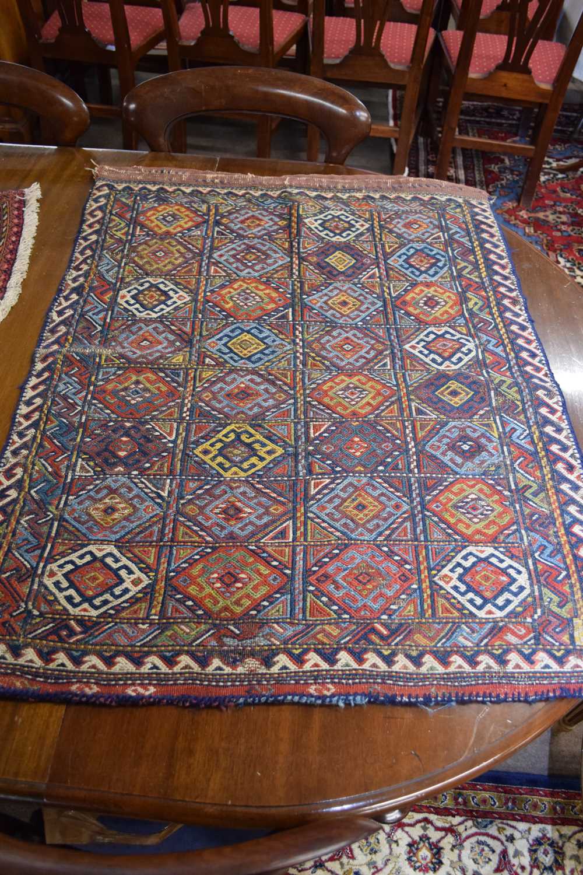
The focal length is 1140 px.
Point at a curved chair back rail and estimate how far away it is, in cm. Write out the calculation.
Location: (248, 98)
Edge pixels: (127, 96), (368, 112)
Apparent span = sqrt((368 - 127)^2 + (112 - 96)^2) = 242 px
Real span: about 49.0 cm
Depth = focal length * real span / apparent span = 1140 * 49.0 / 242 = 230.8 cm
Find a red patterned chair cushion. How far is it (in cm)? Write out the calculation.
Location: (497, 52)
Edge pixels: (444, 45), (560, 64)
Apparent span = sqrt((560 - 444)^2 + (64 - 45)^2) = 118 px
Real span: about 37.3 cm
Depth = focal length * real span / apparent span = 1140 * 37.3 / 118 = 360.4 cm
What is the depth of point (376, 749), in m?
1.550
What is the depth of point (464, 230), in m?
2.156
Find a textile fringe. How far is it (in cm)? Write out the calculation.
Location: (292, 178)
Edge pixels: (92, 171), (488, 196)
Apparent span = sqrt((488 - 92)^2 + (196 - 171)^2) = 397 px
Real span: about 77.9 cm
Depth = focal length * real span / apparent span = 1140 * 77.9 / 397 = 223.7 cm
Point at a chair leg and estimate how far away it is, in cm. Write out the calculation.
Location: (537, 157)
Edge pixels: (523, 208), (552, 107)
Apparent span = sqrt((552 - 523)^2 + (208 - 107)^2) = 105 px
Real span: about 33.8 cm
Depth = focal length * real span / apparent span = 1140 * 33.8 / 105 = 367.0 cm
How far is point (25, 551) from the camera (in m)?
1.678
